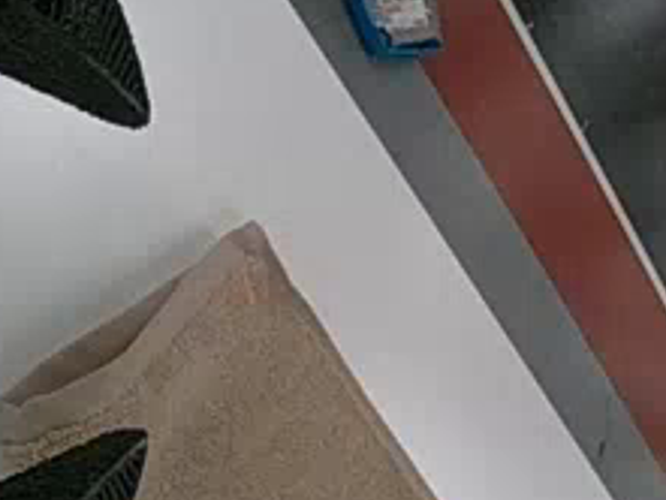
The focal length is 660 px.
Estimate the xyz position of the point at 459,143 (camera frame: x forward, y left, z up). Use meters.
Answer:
(2.120, -0.417, 0.348)

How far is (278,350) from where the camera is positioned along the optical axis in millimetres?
343

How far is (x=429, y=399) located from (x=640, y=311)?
263.8 centimetres

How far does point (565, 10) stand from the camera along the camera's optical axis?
10.394 feet

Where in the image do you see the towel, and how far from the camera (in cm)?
(275, 447), 32.5 cm

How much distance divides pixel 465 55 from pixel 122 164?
2196 millimetres

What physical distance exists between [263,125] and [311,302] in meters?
0.107

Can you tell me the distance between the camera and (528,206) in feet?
7.578

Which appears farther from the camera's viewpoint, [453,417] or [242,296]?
[453,417]

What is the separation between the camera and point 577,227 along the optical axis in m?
2.529

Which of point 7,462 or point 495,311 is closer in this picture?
point 7,462

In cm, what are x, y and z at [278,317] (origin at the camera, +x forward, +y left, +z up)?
(34.9, 2.8, -3.6)

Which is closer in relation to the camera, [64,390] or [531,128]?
[64,390]

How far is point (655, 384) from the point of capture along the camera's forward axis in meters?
2.589

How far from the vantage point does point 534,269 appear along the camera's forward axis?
2209 millimetres

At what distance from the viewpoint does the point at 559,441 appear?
0.498 m

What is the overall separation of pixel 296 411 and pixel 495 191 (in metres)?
1.955

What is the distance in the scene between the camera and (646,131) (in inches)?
137.76
